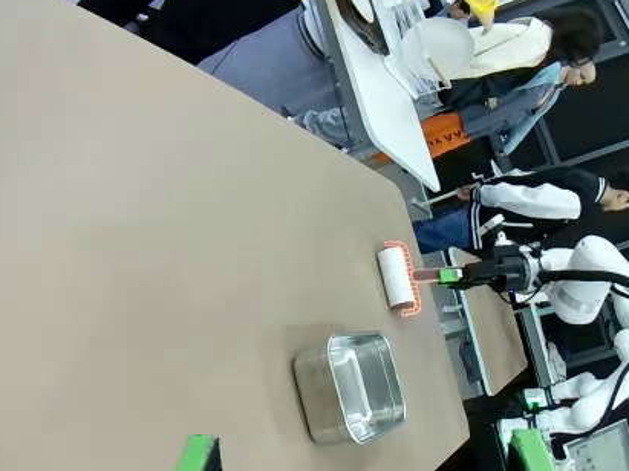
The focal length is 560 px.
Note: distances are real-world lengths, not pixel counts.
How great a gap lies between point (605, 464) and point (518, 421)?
0.980 m

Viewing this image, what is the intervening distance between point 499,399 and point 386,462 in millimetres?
1500

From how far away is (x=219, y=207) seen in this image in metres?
0.596

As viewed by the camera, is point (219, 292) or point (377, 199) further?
point (377, 199)

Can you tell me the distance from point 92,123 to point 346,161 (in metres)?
0.594

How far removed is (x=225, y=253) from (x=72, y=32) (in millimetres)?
274

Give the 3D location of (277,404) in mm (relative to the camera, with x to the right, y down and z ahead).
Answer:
(-40, 175, 560)

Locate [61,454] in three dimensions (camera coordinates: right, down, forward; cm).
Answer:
(-17.1, 14.0, 32.4)

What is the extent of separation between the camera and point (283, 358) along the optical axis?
60.2cm

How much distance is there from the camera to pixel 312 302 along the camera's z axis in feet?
2.311

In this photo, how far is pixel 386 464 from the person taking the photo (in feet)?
2.362

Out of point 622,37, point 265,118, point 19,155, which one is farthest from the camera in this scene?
point 622,37

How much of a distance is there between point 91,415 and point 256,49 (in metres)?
2.979

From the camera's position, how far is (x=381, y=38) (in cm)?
154.4

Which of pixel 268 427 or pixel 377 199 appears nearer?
pixel 268 427

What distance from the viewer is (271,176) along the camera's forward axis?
727 millimetres

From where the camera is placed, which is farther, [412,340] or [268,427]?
[412,340]

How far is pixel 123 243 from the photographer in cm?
45.1

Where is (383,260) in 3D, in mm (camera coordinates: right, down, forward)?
(120, 43, 965)

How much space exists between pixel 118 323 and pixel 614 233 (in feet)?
13.959

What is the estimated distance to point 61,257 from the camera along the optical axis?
0.388 m

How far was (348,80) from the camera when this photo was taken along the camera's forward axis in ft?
4.275

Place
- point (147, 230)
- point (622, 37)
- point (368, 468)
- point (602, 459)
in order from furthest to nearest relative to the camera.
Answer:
point (622, 37), point (602, 459), point (368, 468), point (147, 230)
